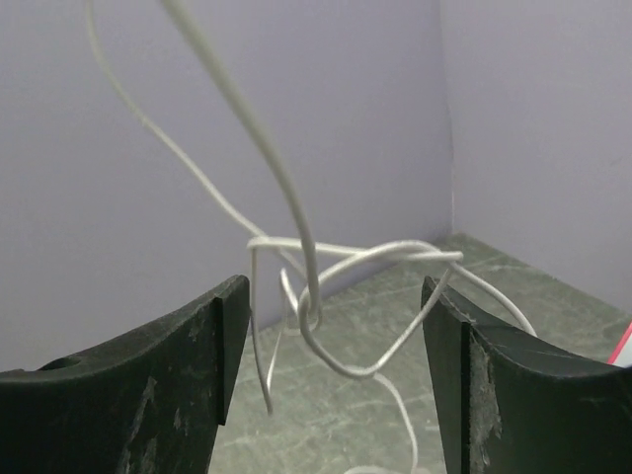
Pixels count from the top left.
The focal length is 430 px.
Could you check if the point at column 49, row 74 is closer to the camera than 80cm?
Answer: Yes
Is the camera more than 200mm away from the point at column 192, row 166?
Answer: Yes
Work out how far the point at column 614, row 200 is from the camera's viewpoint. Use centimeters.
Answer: 53.3cm
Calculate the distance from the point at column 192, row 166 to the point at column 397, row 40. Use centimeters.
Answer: 38.1cm
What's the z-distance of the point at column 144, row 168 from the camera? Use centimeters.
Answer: 58.2cm
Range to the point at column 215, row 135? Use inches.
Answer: 23.9in
